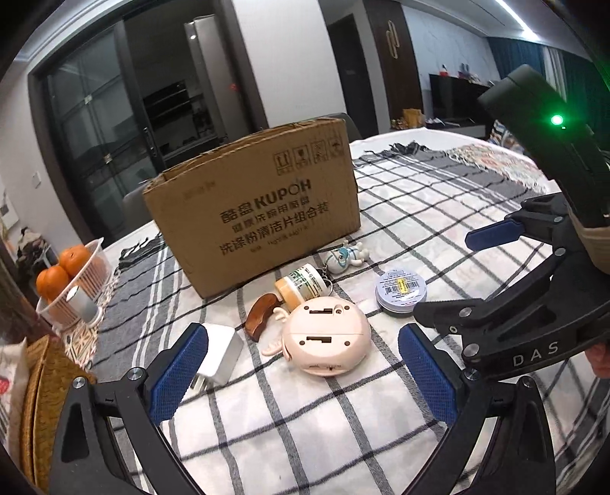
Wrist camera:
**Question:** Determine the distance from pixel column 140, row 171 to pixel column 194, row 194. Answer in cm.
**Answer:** 151.1

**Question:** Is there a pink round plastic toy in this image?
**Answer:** Yep

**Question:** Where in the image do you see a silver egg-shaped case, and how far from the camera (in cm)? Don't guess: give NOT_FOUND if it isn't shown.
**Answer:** NOT_FOUND

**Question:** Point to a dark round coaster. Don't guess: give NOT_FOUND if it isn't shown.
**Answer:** NOT_FOUND

